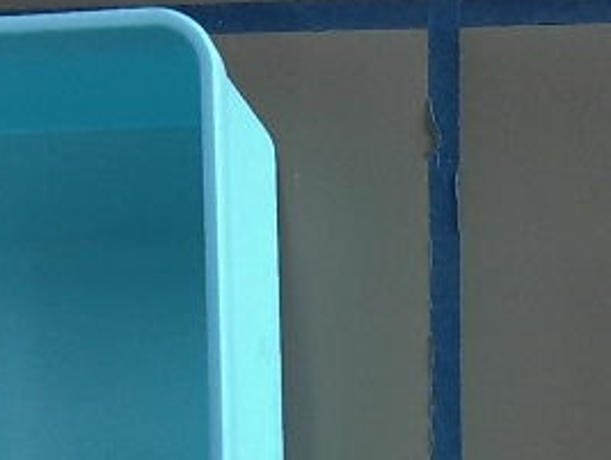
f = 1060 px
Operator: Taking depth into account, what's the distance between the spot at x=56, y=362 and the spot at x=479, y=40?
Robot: 0.177 meters.
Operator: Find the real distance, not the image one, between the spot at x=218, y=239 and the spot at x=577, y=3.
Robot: 0.159 meters.
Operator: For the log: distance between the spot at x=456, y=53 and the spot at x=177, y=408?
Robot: 0.149 meters.
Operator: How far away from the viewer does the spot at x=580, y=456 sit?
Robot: 0.334 meters.
